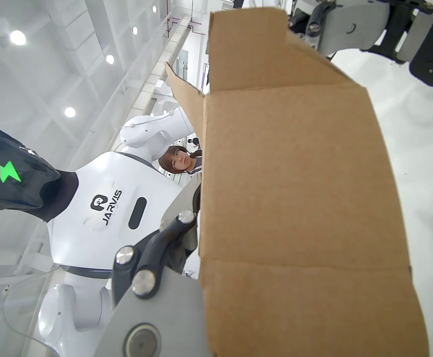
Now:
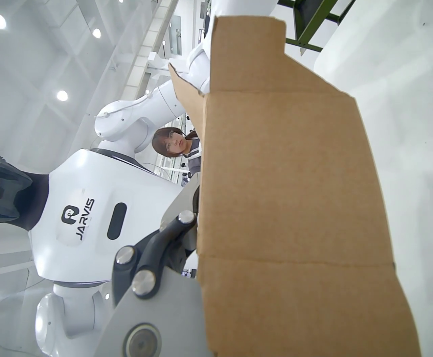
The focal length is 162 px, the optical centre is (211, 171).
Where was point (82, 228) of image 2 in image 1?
[109, 215]
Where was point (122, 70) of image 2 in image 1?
[130, 94]
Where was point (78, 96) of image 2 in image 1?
[84, 115]
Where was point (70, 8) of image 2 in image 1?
[88, 35]
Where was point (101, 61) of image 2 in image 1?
[111, 84]
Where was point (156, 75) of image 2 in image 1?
[162, 101]
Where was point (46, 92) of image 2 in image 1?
[55, 108]
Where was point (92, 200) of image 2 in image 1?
[120, 191]
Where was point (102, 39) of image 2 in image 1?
[114, 65]
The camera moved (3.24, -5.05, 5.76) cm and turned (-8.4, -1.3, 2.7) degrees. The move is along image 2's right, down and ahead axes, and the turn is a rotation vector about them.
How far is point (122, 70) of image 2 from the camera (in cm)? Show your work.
Same point in image 1: (130, 94)
Lens distortion: small
With the camera's turn undone = (130, 94) rotated by (8.4, 1.3, -2.7) degrees = (124, 68)
Parallax in x = 124 - 122 = 2 px, too small to triangulate
Depth by eye ≈ 462.7 cm
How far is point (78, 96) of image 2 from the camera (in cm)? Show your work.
Same point in image 1: (84, 115)
Lens distortion: too large to triangulate
Depth by eye ≈ 380.0 cm
